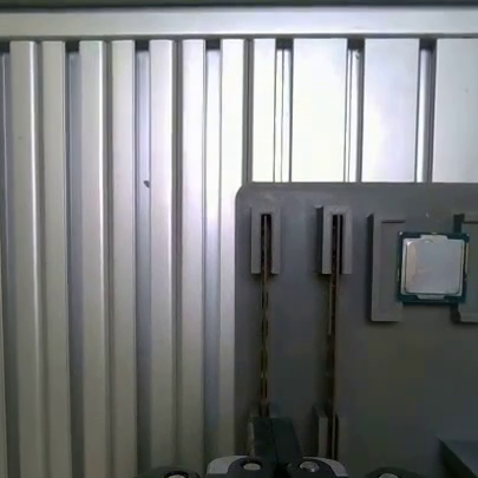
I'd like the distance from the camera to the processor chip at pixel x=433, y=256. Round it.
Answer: 24 cm
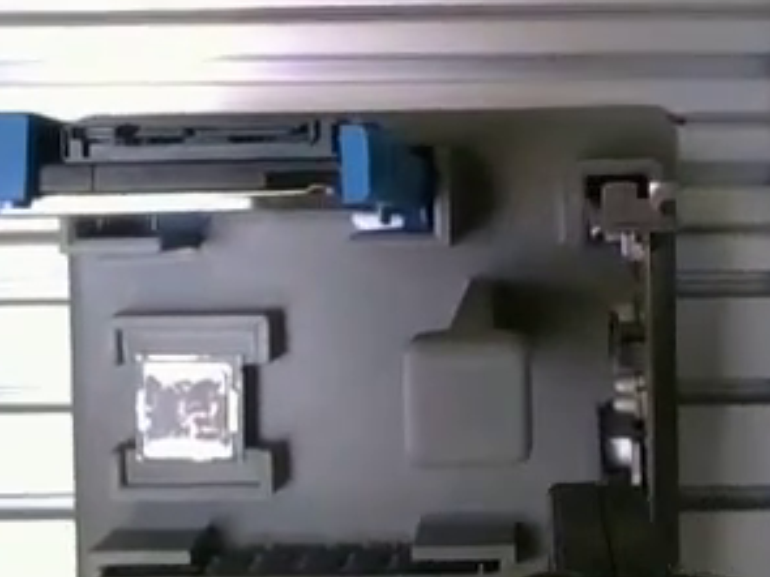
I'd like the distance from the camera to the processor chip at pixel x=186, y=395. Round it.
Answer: 35 cm
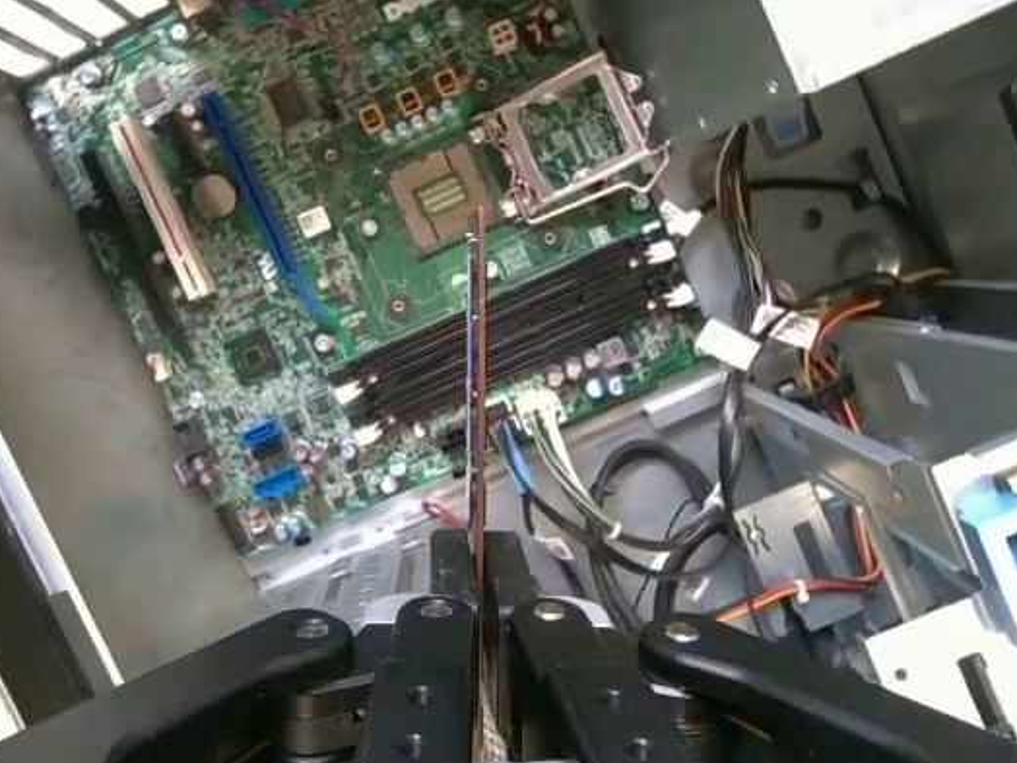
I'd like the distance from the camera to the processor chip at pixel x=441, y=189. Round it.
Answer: 35 cm
